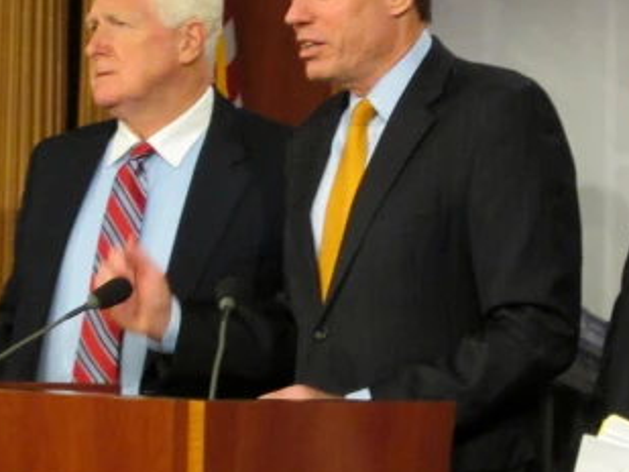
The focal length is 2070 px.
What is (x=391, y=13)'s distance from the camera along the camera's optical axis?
10.6ft

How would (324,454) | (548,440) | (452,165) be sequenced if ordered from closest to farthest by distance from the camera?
(324,454) < (452,165) < (548,440)

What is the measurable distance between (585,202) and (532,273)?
1734 mm

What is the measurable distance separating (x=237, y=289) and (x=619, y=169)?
7.18ft

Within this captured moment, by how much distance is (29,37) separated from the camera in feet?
18.1

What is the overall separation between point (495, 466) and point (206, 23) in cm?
118

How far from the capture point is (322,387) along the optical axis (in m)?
3.06

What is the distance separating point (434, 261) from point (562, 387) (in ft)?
5.45

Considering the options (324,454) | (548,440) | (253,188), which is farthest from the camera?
(548,440)

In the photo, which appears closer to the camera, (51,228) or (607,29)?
(51,228)

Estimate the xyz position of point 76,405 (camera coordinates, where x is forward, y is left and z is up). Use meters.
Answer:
(2.36, 0.27, -0.19)

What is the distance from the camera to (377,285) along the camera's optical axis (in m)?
3.04

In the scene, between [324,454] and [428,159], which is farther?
[428,159]

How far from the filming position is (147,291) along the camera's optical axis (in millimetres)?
2783

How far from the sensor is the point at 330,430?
241 centimetres

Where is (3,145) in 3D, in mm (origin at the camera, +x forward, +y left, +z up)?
(5502, 822, 239)

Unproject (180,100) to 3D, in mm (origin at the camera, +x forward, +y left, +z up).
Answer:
(3760, 243, 245)

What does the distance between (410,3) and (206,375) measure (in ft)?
2.17

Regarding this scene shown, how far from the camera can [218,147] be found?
3711mm

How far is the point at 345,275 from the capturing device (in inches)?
121

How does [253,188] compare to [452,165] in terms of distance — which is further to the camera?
[253,188]

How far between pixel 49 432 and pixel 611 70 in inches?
99.6

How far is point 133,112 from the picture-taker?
147 inches
